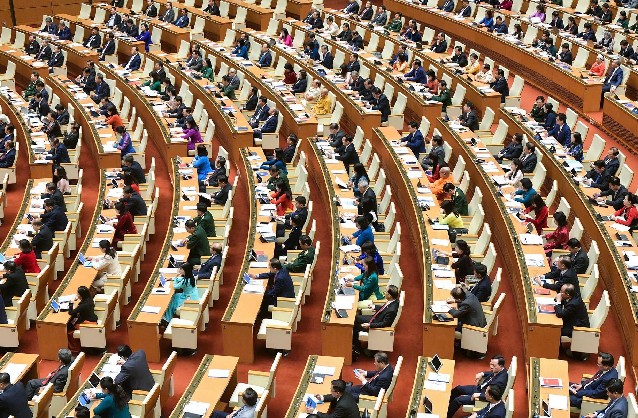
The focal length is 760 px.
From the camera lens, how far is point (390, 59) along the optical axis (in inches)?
772

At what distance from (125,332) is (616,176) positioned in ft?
27.0

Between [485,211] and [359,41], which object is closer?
[485,211]

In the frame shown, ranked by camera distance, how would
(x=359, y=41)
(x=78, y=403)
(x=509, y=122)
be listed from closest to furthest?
(x=78, y=403) < (x=509, y=122) < (x=359, y=41)

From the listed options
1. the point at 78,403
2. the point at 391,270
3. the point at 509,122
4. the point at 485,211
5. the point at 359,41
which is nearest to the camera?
the point at 78,403

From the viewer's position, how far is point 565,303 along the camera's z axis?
914 centimetres

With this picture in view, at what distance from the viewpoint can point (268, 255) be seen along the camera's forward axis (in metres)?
11.0

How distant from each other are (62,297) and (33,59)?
41.8ft

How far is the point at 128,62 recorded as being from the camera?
68.3 ft

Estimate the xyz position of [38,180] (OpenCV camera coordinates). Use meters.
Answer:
(-5.19, -0.53, 14.05)

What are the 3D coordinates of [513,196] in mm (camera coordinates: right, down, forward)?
(3128, -205, 12215)

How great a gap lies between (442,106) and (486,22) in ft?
18.7

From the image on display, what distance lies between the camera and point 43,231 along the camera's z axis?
11.8 meters

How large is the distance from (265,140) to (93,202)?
3.69 metres

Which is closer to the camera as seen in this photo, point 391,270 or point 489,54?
point 391,270

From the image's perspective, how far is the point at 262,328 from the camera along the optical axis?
9.81 metres

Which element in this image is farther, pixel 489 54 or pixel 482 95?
pixel 489 54

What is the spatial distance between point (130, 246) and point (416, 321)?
4.61 metres

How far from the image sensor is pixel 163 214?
13862 mm

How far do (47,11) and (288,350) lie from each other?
67.8ft

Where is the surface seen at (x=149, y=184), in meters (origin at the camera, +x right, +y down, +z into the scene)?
(-3.05, -0.44, 13.70)

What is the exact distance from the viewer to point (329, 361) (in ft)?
28.7

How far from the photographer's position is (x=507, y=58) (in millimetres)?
19405
